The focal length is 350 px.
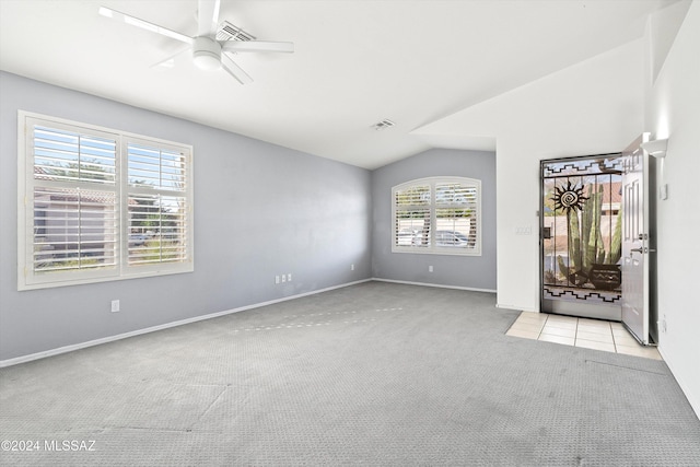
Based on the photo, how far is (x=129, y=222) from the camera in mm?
3879

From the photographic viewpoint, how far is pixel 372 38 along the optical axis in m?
3.16

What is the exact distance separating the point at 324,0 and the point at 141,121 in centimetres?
262

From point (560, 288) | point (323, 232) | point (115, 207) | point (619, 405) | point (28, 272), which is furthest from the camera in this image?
point (323, 232)

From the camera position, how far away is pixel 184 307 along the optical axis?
440 centimetres

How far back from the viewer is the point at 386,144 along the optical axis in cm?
656

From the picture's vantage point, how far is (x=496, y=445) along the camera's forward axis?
1.91 meters

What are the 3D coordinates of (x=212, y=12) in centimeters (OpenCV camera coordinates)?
(-90, -145, 227)

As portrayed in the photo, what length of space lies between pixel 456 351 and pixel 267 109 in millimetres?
3549

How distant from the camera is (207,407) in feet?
7.67

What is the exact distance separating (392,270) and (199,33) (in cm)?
626

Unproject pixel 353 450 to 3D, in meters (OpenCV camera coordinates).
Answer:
(0.02, 1.18, 1.88)

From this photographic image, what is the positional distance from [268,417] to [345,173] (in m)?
5.72

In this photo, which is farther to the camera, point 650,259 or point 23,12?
point 650,259

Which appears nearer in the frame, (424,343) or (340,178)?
(424,343)

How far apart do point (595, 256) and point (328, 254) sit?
4323 millimetres

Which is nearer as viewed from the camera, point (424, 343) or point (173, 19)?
point (173, 19)

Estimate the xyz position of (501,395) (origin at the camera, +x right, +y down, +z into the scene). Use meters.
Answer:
(1.09, 1.16, 2.49)

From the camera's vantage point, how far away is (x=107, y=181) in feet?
12.1

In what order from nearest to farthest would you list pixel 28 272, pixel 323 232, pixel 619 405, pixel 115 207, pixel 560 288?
pixel 619 405 → pixel 28 272 → pixel 115 207 → pixel 560 288 → pixel 323 232

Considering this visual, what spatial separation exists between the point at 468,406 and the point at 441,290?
4520 mm

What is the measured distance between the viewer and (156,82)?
3.43m

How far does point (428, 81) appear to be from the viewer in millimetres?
4164
